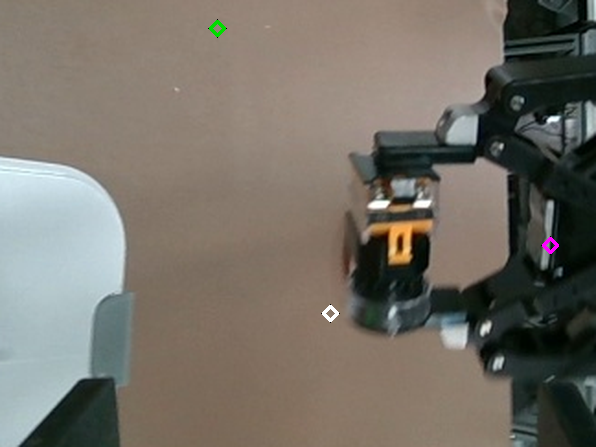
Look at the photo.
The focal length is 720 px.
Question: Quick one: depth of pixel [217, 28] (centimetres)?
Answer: 77.7 centimeters

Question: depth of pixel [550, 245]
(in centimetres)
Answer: 26.2 centimeters

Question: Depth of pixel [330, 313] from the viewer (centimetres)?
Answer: 95.5 centimeters

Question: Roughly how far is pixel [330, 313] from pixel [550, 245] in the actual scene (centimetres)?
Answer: 70.4 centimeters

